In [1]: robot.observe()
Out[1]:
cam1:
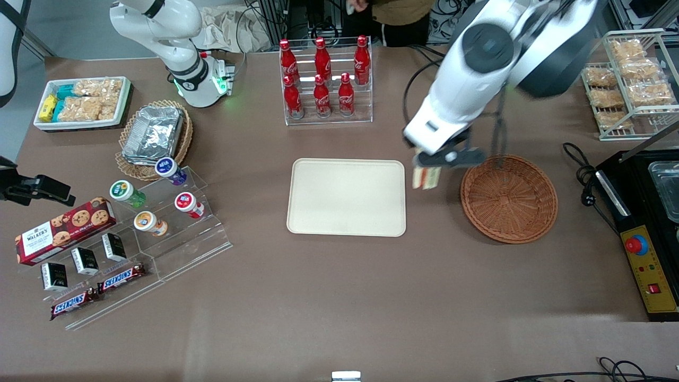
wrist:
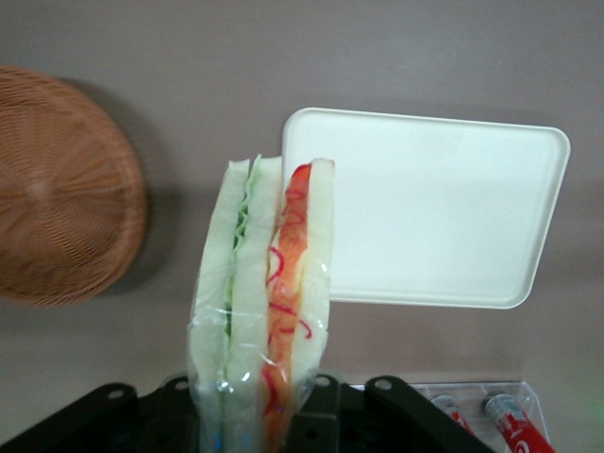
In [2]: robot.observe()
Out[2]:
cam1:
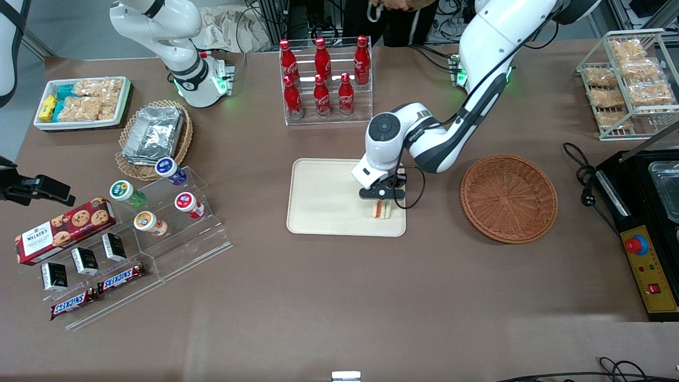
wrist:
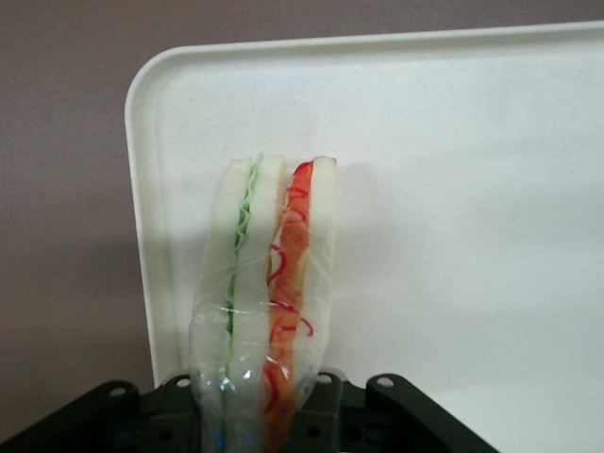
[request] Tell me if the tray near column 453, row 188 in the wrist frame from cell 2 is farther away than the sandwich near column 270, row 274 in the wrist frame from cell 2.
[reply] Yes
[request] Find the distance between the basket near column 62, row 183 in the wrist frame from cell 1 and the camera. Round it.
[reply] Estimated at 19 in.
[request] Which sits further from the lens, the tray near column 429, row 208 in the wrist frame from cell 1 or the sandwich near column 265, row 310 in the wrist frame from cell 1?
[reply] The tray, by depth.
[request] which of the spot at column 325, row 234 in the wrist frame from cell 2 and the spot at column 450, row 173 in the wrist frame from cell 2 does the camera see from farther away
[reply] Farther: the spot at column 450, row 173 in the wrist frame from cell 2
